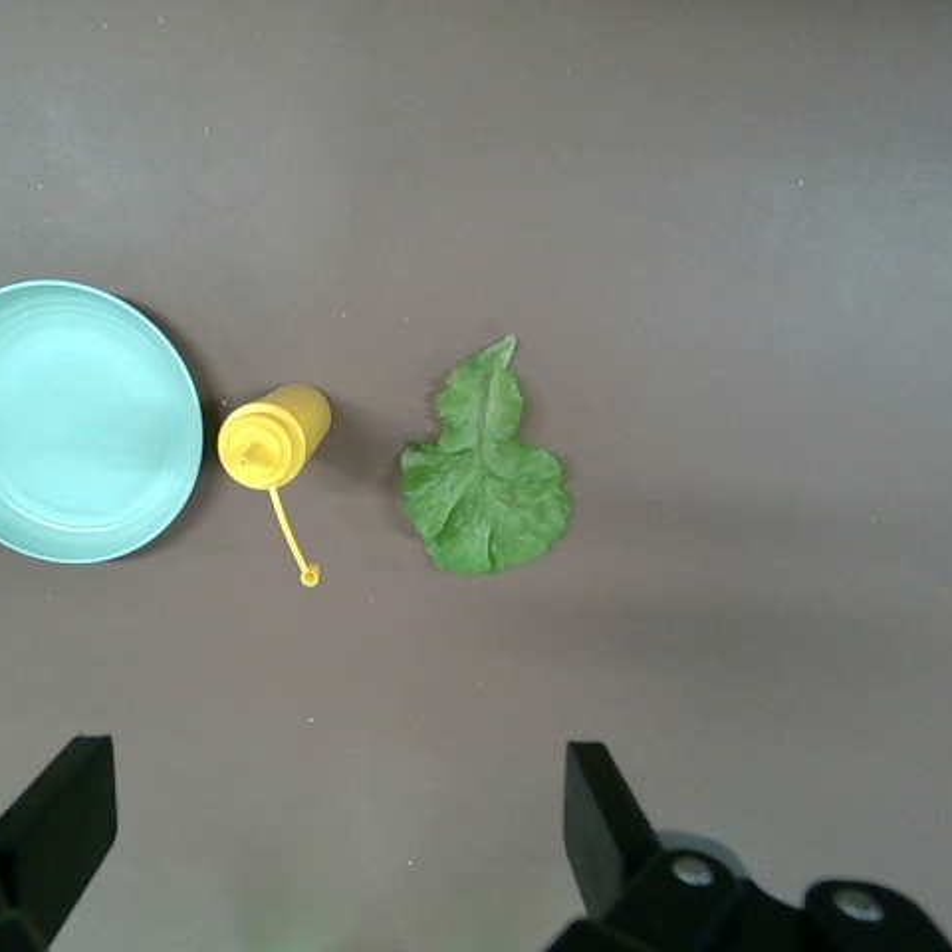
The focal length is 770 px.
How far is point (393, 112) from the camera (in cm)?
50.2
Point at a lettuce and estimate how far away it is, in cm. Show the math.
Position in the image: (486, 471)
Opposite edges: (444, 383), (513, 565)
Size in the image = sqrt((513 - 444)**2 + (565 - 383)**2) = 195 px
Physical size ~ 14.2 cm
Depth = focal length * physical size / size in the image = 770 * 14.2 / 195 = 56.1 cm
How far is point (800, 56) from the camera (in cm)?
48.9
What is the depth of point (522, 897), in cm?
63.6
